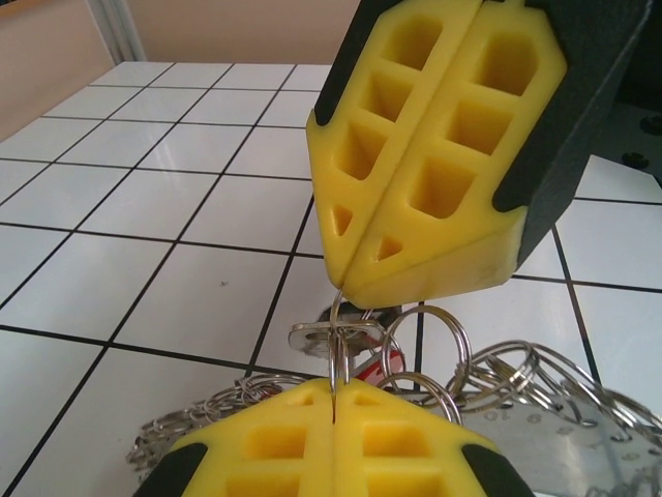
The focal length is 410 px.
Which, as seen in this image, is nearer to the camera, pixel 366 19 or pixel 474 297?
pixel 366 19

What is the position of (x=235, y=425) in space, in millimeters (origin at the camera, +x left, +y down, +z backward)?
(16, 31, -71)

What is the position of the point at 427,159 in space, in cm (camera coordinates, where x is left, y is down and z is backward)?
(-1.9, -1.7, -7.8)

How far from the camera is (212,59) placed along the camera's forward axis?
0.69 m

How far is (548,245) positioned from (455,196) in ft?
0.89

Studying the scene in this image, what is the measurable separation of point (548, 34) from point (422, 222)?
1.48 inches

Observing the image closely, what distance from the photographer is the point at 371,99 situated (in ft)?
0.29

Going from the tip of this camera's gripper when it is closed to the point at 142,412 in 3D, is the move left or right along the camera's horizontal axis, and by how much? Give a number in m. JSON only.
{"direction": "left", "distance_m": 0.109}

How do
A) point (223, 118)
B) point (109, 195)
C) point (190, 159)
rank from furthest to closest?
point (223, 118)
point (190, 159)
point (109, 195)

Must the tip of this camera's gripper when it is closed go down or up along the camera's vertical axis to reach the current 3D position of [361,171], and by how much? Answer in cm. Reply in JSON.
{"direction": "up", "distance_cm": 5.3}

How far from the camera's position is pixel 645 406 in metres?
0.22

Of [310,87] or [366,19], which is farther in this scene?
[310,87]

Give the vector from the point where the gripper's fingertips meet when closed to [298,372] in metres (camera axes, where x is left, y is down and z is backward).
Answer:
(0.020, 0.039, -0.153)

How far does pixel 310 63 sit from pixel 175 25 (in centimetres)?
23.3

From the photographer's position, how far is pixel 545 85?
0.07 m

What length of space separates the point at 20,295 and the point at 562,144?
14.36 inches

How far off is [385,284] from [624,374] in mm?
228

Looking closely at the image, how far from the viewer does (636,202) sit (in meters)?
0.34

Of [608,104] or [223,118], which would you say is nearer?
[608,104]

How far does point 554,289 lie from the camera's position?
280 millimetres

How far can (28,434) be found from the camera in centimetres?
22.8

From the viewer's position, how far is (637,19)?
62 mm

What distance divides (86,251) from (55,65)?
420mm

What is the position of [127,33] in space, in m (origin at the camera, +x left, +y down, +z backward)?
(0.338, -0.364, -0.679)

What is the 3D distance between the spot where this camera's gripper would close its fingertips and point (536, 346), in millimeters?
185

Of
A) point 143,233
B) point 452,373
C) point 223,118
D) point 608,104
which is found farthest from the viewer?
point 223,118

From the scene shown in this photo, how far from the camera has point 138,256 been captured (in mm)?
329
